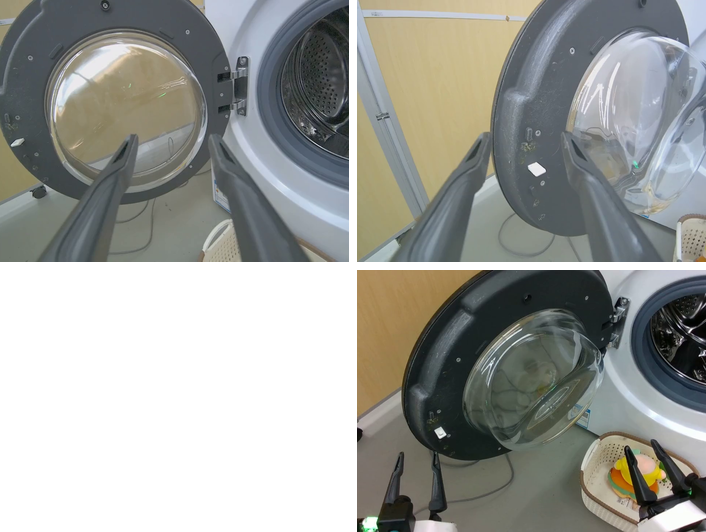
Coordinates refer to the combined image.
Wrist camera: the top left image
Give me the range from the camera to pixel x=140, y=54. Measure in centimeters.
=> about 30.9 cm
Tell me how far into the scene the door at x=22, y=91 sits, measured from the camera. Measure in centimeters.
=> about 28.3 cm
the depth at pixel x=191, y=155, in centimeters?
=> about 37.6 cm
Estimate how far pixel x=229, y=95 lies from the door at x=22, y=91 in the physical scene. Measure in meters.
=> about 0.400 m
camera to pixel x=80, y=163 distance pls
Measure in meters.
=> about 0.317 m
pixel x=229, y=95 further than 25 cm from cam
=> yes
